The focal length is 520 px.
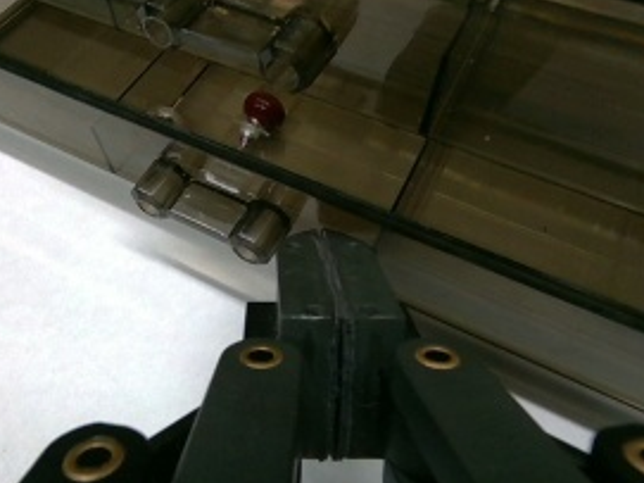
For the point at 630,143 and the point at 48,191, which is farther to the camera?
the point at 48,191

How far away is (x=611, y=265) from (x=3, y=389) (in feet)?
0.46

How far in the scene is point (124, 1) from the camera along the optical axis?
0.10 meters

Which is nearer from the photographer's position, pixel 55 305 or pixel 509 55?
pixel 509 55

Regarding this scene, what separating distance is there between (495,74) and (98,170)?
4.08 inches

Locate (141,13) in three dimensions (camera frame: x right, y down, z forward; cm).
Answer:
(-3.2, -4.0, 8.8)

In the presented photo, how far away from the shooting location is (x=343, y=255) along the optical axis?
0.09 meters

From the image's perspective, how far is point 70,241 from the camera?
0.410 feet

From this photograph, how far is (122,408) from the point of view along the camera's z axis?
0.11 metres

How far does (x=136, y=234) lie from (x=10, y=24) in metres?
0.09

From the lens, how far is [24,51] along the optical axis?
14.8cm

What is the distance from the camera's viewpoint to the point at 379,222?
3.50 inches

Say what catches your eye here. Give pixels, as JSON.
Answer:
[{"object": "small red-headed pin", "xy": [257, 110]}]

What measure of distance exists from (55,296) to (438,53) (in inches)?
3.87

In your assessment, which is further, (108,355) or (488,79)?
(108,355)

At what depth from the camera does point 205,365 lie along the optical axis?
111 millimetres

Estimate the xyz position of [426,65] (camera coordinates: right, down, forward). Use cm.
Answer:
(1.6, -2.8, 8.4)

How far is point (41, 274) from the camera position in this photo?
0.394 ft
